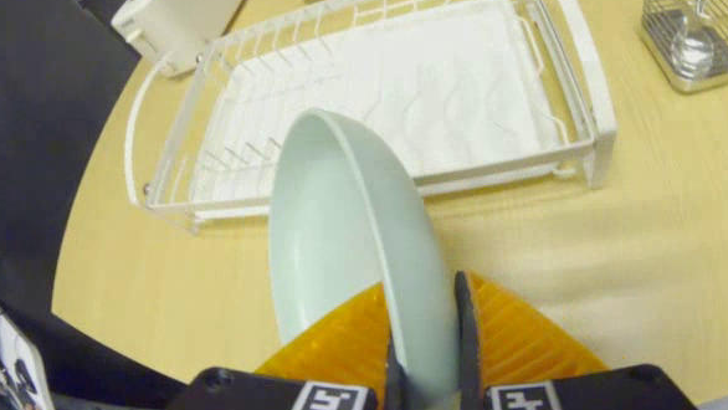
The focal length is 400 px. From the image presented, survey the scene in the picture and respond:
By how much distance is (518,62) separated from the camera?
0.324m

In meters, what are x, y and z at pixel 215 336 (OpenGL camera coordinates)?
(-0.144, -0.149, -0.343)

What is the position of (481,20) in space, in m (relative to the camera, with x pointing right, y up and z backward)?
(0.121, 0.221, -0.366)

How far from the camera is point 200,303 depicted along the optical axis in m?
0.365

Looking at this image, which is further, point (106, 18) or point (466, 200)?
point (106, 18)

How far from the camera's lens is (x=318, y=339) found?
11.3cm

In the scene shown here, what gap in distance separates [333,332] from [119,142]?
2.101 ft

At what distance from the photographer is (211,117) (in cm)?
47.1

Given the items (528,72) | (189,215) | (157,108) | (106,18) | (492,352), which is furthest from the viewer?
(106,18)

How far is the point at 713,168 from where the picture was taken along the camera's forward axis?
21.7 cm

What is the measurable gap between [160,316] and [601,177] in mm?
444

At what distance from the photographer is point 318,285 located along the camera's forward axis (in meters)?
0.255

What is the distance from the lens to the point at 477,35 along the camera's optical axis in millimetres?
360

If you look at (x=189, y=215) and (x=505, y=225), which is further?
(x=189, y=215)

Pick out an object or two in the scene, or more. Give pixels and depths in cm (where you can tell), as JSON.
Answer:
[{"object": "wire basket", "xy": [698, 18]}, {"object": "dish rack", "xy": [374, 87], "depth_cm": 38.6}]

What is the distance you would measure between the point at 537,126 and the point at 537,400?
273 mm

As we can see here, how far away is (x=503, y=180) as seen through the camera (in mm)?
271

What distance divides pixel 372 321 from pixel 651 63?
34.7 centimetres
